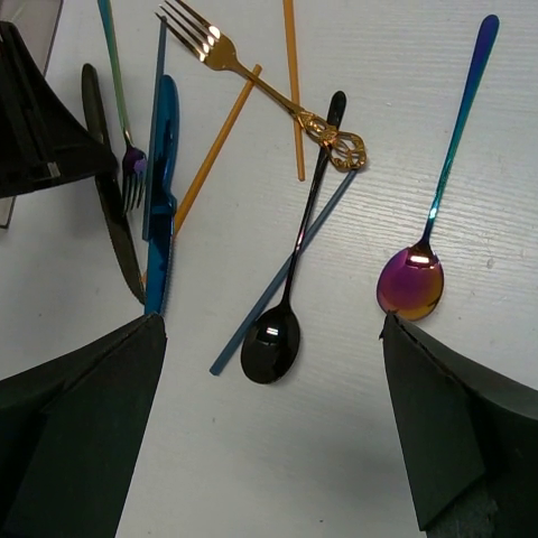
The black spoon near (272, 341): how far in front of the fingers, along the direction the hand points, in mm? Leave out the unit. 69
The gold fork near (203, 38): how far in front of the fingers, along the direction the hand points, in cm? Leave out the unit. 28.6
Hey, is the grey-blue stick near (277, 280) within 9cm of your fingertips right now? No
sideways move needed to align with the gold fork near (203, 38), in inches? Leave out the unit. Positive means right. -2.6
